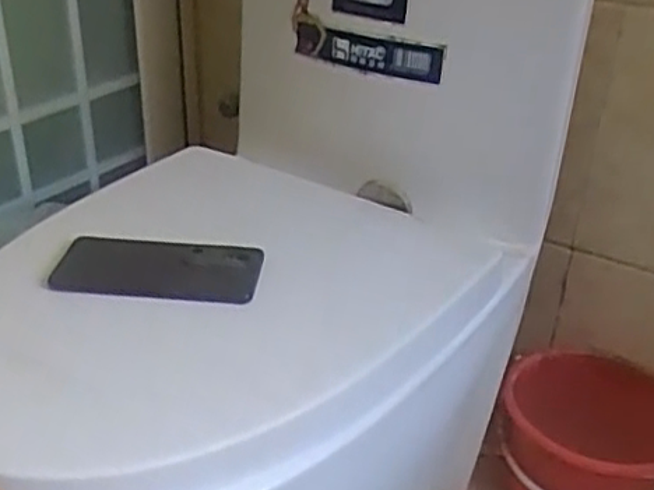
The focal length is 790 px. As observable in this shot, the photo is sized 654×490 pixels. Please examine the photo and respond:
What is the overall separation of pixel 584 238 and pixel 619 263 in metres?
0.05

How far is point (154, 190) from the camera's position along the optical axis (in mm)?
842

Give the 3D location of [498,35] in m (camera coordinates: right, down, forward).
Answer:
(0.167, -0.206, 0.786)

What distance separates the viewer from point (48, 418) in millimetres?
507

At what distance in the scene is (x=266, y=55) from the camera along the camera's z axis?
958 mm

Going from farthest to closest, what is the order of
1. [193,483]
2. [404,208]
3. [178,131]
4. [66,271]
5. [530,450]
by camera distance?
[178,131]
[530,450]
[404,208]
[66,271]
[193,483]

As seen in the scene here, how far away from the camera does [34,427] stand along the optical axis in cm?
49.1

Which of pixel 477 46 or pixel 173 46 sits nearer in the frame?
pixel 477 46

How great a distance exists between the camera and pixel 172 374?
0.55 meters

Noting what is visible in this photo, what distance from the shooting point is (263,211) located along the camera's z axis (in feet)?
2.63

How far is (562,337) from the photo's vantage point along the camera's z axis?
1.05 metres

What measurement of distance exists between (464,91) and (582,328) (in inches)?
13.38

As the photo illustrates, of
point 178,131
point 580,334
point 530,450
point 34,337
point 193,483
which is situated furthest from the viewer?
point 178,131

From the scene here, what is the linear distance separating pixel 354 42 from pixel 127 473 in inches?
18.13

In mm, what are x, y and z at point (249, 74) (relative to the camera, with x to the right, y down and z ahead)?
(-103, -224, 1032)

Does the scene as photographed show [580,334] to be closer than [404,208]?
No

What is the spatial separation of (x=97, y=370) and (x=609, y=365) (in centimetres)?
68.8

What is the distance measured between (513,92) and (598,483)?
44.6cm

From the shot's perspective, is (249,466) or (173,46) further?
(173,46)

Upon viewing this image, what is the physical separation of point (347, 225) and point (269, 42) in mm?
276

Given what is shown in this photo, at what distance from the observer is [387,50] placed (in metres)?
0.77

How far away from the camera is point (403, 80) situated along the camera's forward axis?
30.27 inches

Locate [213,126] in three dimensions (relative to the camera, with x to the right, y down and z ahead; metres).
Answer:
(-0.181, -0.188, 1.241)
